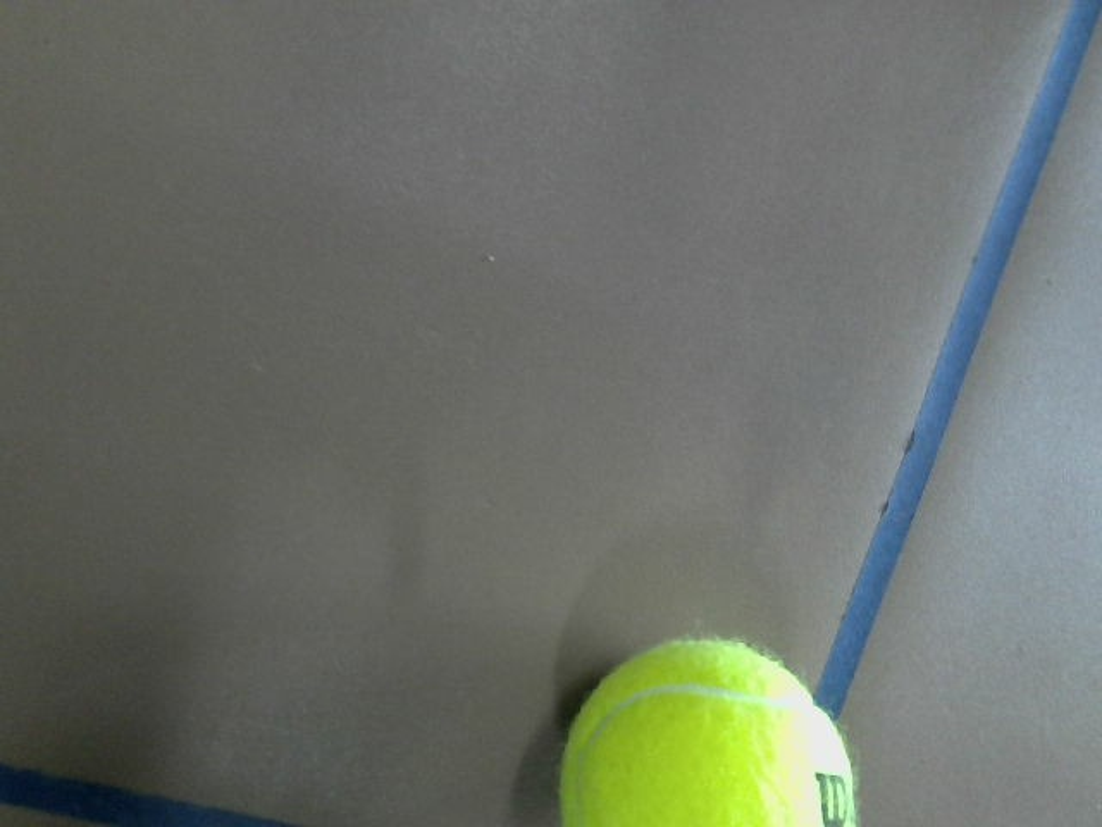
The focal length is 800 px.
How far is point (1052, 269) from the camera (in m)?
0.24
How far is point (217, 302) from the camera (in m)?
0.19
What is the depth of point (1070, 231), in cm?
23.9
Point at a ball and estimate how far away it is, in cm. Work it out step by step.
Position in the image: (701, 733)
Edge pixels: (570, 733), (837, 733)
Size in pixels = 837 - 570 = 267 px
Real size ~ 6.1 cm
Distance from the camera = focal length * real size / size in pixels = 800 * 6.1 / 267 = 18.3 cm
